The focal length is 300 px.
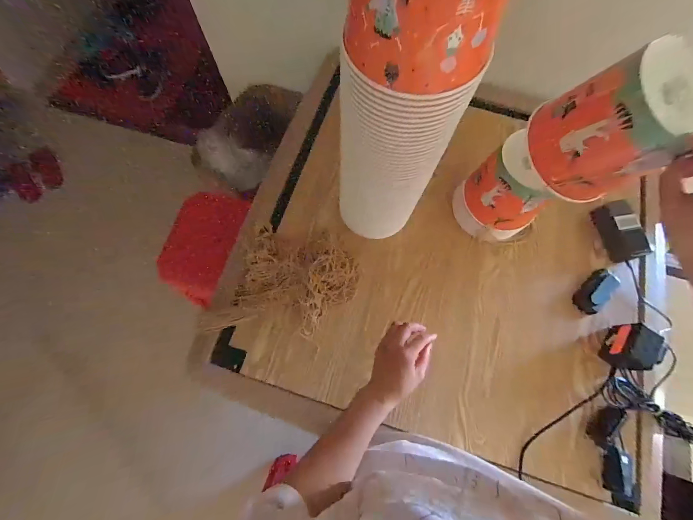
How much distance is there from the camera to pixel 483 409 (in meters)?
0.57

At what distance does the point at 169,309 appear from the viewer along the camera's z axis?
1.720 ft

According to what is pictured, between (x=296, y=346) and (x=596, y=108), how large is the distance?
58.0cm

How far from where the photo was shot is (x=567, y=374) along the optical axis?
23.39 inches

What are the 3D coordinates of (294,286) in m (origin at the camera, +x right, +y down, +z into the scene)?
(-0.106, 0.055, 0.604)

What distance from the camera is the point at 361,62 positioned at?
29.9 cm

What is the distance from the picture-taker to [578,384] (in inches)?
23.16

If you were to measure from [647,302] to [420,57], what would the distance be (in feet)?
2.42

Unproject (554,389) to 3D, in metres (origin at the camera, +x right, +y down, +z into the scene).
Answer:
(0.415, 0.258, 0.587)

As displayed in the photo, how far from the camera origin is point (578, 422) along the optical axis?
0.57 meters

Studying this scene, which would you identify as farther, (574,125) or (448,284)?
(448,284)

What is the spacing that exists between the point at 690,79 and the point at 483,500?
517 mm

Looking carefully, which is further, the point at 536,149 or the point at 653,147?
the point at 536,149

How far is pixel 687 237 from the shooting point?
12.94 inches

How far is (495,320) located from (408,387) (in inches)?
11.78

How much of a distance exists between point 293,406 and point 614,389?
2.045ft

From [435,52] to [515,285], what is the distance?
1.763 feet

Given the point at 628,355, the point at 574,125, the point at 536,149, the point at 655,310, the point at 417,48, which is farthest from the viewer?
the point at 655,310

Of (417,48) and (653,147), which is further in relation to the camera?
(653,147)

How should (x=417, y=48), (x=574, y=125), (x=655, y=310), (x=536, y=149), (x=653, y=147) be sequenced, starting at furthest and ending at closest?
(x=655, y=310) > (x=536, y=149) > (x=574, y=125) > (x=653, y=147) > (x=417, y=48)

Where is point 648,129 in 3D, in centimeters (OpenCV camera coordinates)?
(32.1, -13.9, 31.4)

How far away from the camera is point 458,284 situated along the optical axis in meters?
0.63

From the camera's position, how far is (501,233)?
648mm
